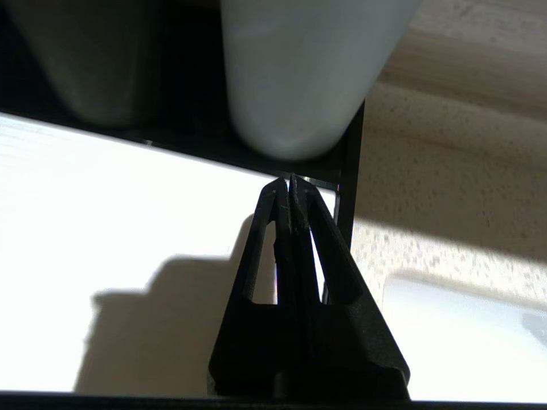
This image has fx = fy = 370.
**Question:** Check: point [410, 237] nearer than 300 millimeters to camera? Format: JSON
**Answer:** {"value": true}

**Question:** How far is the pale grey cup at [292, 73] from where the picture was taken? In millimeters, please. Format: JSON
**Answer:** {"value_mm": 142}

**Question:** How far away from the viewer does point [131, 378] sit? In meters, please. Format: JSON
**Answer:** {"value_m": 0.123}

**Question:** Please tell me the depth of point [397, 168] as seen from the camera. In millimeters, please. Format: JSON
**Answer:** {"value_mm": 260}

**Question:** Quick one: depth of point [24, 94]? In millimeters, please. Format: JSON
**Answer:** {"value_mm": 172}

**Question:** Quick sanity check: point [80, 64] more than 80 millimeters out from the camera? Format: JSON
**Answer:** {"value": true}

